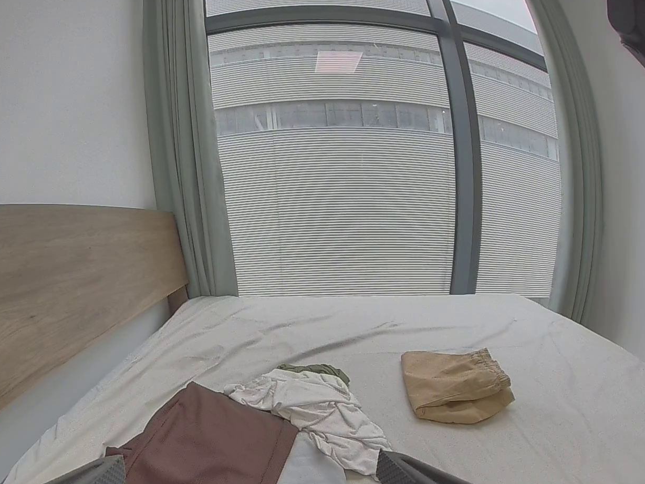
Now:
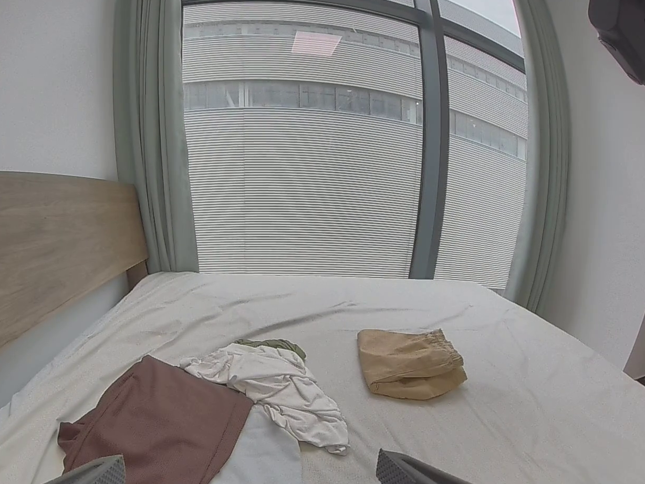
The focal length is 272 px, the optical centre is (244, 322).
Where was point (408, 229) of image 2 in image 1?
[446, 242]
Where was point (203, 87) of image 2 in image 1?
[232, 112]
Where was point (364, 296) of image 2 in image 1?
[405, 315]
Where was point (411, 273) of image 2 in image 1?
[452, 288]
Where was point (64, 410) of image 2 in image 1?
[110, 434]
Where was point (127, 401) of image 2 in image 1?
[173, 428]
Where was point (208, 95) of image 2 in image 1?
[237, 120]
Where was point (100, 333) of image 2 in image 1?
[143, 358]
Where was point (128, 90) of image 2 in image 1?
[162, 121]
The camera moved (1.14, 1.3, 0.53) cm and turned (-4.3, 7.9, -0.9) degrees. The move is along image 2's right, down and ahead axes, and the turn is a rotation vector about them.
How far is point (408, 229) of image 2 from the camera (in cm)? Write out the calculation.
Same point in image 1: (446, 242)
Lens distortion: too large to triangulate
Estimated depth ≈ 143.0 cm
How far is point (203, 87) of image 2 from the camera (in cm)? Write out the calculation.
Same point in image 1: (232, 112)
Lens distortion: too large to triangulate
Estimated depth ≈ 115.0 cm
